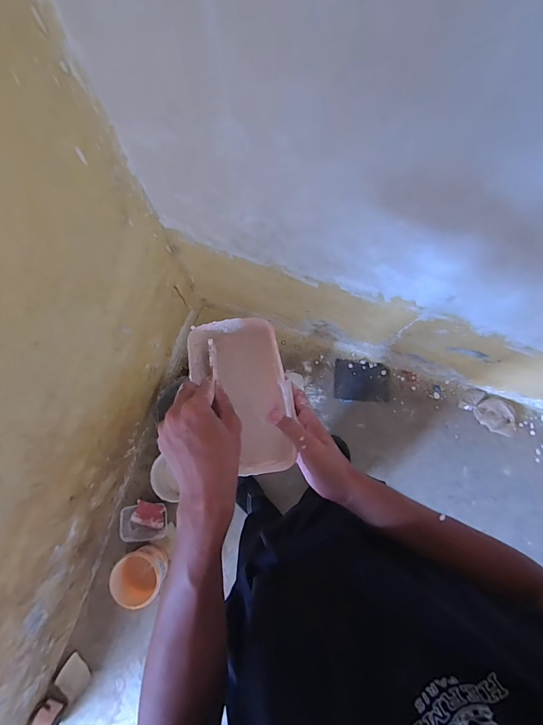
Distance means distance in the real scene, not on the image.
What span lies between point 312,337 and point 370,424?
0.43 metres

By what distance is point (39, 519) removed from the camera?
90.8 centimetres

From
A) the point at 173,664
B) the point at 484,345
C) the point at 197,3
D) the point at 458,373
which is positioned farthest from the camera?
the point at 458,373

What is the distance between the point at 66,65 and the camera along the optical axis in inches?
22.14

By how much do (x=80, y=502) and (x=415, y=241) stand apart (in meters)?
1.12

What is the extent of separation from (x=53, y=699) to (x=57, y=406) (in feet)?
3.95

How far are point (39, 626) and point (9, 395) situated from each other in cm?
86.0

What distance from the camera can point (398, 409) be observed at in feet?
5.00

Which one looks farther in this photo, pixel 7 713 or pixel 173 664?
pixel 7 713

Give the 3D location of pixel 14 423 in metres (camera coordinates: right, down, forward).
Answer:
(-0.483, 0.114, 0.697)

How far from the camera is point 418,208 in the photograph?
667 millimetres

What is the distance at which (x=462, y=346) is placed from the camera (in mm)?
1164

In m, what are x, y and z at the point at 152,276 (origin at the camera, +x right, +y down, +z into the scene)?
(-0.346, -0.250, 1.075)

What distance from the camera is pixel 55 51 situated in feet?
1.77

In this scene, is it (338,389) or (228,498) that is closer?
(228,498)

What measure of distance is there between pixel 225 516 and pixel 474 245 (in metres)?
0.64

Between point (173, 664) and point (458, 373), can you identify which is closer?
point (173, 664)

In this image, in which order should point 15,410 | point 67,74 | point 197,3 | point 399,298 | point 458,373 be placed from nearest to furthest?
point 197,3
point 67,74
point 15,410
point 399,298
point 458,373

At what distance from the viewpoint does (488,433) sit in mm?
1524

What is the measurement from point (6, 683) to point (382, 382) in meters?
1.52

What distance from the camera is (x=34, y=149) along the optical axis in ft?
1.81

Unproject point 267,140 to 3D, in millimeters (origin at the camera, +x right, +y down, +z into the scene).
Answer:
(-8, -387, 646)

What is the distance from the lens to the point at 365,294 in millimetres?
1040
